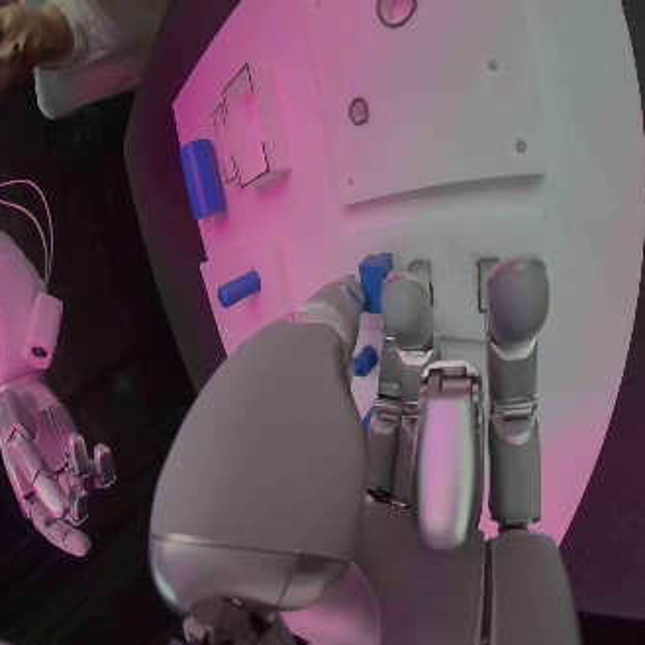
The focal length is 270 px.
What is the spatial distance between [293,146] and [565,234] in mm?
164

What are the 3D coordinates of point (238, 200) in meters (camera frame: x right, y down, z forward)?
(-0.076, -0.088, 0.227)

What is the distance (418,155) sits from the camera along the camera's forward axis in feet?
0.371

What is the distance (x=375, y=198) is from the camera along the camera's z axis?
142 millimetres

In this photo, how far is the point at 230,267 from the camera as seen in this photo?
0.248m

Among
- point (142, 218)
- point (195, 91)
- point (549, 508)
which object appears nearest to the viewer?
point (549, 508)

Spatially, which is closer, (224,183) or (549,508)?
(549,508)

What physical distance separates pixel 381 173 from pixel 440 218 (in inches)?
1.39

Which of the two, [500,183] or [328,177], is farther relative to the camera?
[328,177]

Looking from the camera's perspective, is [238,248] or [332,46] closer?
[332,46]

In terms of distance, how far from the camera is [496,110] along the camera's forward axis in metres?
0.083

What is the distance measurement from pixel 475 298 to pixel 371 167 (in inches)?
2.97

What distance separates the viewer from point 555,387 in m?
0.102

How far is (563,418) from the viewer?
0.102 m

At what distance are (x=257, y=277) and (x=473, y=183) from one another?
16.8 centimetres

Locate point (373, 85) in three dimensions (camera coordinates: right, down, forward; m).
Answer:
(0.024, -0.097, 0.115)

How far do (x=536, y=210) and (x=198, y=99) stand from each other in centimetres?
29.1

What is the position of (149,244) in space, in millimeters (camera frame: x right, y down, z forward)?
(-339, -127, 460)

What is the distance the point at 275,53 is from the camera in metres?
0.152

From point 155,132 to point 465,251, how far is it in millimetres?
423

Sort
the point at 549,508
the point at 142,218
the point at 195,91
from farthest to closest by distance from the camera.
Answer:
the point at 142,218
the point at 195,91
the point at 549,508

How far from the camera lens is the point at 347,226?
0.160m

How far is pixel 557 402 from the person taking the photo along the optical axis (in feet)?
0.338
